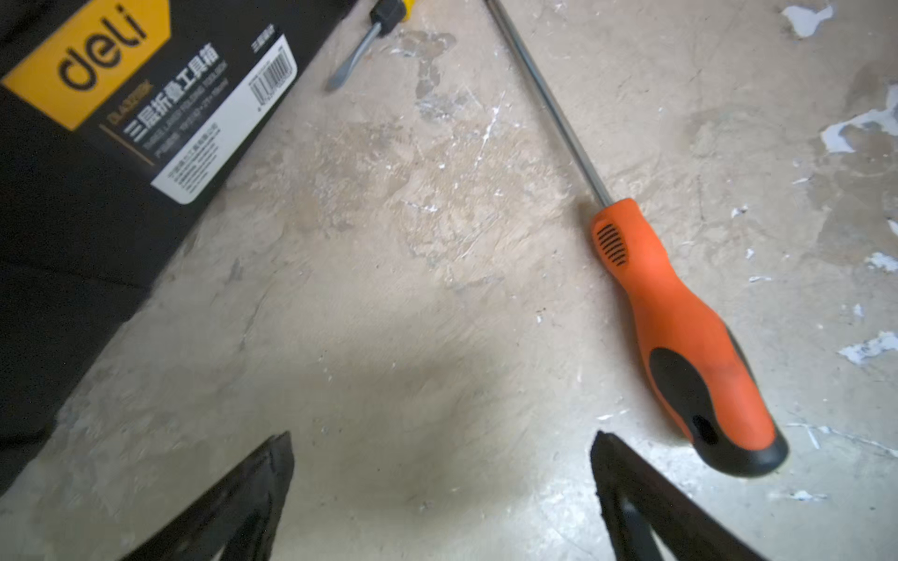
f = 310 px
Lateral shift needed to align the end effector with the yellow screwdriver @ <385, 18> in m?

0.032 m to the left

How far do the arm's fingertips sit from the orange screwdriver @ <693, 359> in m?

0.096 m

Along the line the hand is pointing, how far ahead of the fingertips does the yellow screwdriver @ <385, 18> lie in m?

0.144 m

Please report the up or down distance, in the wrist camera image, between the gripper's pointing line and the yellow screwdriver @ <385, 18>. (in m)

0.127 m up

